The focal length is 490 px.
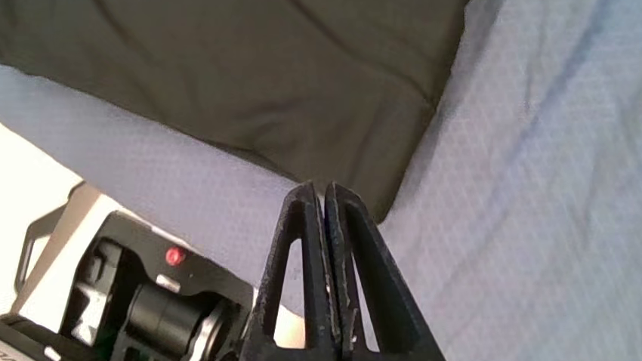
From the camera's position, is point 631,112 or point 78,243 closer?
point 631,112

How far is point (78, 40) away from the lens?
1.078 feet

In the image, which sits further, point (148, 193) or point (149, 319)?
point (149, 319)

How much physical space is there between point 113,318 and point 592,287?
799mm

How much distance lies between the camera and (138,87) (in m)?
0.329

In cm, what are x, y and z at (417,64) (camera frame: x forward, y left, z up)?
(28.7, -5.4, 6.6)

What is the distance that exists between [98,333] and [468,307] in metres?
0.765

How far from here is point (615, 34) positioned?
11.13 inches

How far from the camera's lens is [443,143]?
30.6 cm

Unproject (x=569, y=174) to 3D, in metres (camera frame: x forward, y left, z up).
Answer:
(0.292, -0.141, 0.003)

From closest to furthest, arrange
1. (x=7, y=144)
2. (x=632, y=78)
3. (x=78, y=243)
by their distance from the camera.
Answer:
1. (x=632, y=78)
2. (x=78, y=243)
3. (x=7, y=144)

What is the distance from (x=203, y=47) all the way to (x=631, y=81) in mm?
249

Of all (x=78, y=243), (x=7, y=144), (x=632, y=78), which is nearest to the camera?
(x=632, y=78)

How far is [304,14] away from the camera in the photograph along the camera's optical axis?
299 mm

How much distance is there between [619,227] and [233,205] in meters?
0.239

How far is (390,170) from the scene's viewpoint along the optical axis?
0.977 ft

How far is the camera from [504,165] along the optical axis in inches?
11.81

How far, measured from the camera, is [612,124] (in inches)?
11.22

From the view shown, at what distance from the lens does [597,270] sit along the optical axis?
29.2 centimetres

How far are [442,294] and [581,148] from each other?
117 millimetres

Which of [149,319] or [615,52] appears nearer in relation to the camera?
[615,52]

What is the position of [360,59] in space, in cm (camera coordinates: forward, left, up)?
(29.4, -2.2, 7.1)

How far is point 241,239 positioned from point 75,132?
160 mm
